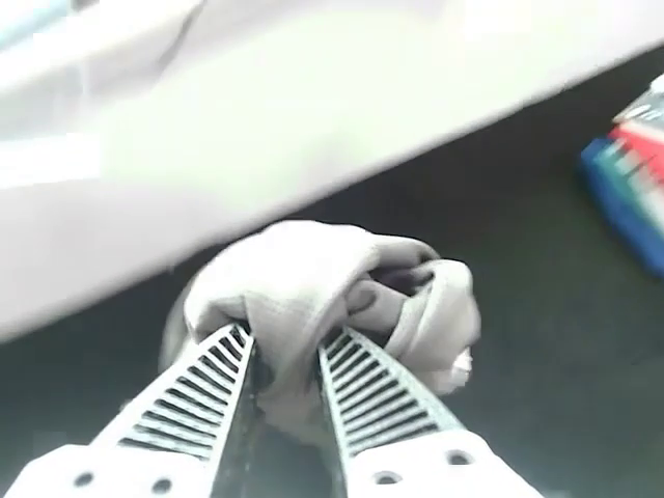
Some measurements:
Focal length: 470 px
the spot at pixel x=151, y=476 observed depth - 7 cm
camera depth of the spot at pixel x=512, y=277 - 50 cm
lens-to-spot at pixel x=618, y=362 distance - 40 cm
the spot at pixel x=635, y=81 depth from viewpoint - 63 cm
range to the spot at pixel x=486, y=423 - 41 cm
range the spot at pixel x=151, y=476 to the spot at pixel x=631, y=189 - 58 cm
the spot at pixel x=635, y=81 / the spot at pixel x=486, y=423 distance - 52 cm
